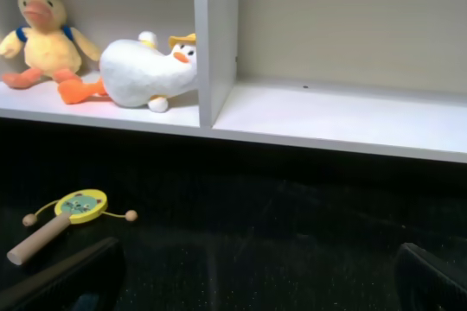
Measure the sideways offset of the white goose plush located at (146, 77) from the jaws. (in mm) 134 mm left
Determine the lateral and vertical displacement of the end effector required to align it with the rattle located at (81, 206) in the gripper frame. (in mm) 196 mm left; 117 mm down
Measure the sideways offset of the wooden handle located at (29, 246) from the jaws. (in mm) 211 mm left
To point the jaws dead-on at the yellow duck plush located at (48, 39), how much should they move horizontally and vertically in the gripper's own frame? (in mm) 289 mm left; 36 mm up
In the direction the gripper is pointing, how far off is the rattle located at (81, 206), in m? 0.167 m
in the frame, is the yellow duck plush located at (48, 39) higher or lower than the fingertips higher
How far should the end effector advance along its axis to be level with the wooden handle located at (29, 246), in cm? 10.9 cm
